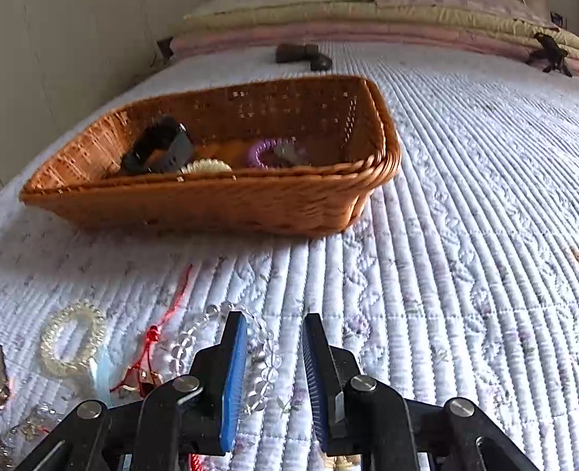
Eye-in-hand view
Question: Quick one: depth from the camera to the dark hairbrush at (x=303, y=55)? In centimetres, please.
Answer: 68.6 centimetres

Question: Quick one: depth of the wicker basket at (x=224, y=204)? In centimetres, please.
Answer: 18.3 centimetres

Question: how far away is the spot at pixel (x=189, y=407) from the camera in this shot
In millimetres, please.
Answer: 70 millimetres

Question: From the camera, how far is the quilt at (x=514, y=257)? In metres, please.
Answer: 0.177 metres

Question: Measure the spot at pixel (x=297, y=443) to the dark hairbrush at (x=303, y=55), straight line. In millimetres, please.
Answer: 766 millimetres

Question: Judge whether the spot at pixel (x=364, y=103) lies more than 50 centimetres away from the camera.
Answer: nope

